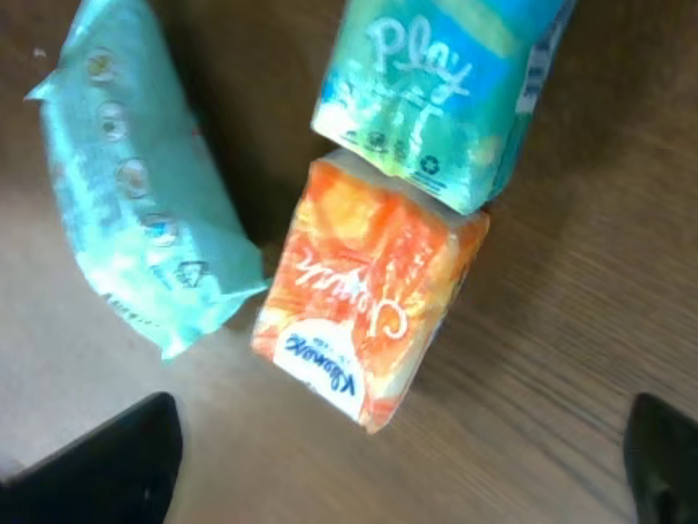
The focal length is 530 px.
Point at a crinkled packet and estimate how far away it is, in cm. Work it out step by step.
Position in the image: (167, 256)
Edges: (70, 33), (201, 334)
Apparent size = √((201 − 70)² + (334 − 33)²) = 328 px
True size ≈ 11.4 cm
Distance = focal length × true size ÷ apparent size = 530 × 11.4 ÷ 328 = 18.4 cm
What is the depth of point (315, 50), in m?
0.171
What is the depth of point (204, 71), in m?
0.198
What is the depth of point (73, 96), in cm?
17.8
